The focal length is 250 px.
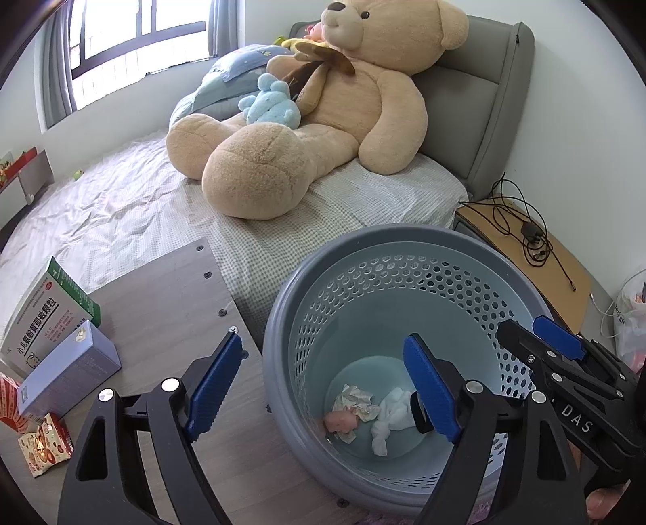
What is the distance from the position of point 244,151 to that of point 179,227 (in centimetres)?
24.3

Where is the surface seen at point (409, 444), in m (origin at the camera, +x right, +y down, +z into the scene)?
(0.134, 0.272, 0.301)

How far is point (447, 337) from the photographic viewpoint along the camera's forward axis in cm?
30.2

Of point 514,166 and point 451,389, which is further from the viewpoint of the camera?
point 514,166

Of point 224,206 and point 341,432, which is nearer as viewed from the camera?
point 341,432

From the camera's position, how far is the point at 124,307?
196 mm

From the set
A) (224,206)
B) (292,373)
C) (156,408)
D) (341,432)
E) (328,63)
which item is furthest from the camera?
(328,63)

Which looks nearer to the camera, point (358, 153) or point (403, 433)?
point (403, 433)

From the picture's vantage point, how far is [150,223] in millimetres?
457

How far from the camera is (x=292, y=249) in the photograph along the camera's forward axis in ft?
1.389

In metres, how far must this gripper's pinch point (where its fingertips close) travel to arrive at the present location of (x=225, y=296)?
0.124

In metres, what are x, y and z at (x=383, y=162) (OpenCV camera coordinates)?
(0.161, -0.289, 0.605)

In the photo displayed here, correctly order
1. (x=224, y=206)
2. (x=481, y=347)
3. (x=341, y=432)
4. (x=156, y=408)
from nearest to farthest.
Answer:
(x=156, y=408), (x=481, y=347), (x=341, y=432), (x=224, y=206)

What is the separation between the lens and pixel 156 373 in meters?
0.158

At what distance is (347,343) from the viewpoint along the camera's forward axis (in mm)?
336

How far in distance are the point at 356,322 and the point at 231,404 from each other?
0.656ft

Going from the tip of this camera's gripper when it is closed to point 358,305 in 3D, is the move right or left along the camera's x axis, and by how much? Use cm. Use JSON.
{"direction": "right", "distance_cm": 4.3}

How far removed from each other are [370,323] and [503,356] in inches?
7.25

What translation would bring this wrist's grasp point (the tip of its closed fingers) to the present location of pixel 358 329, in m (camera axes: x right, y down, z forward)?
(0.048, 0.045, 0.200)

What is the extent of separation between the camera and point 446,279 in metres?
0.272

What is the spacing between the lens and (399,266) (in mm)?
276

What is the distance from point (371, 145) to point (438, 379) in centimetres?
65.2

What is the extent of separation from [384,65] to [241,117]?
468 mm

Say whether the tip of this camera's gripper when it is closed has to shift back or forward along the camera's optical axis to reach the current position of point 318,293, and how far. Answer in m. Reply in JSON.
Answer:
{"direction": "forward", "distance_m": 0.101}

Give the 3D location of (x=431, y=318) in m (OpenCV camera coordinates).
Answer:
(0.146, 0.064, 0.309)

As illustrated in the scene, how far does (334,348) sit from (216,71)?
1.253 metres

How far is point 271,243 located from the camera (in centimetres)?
43.0
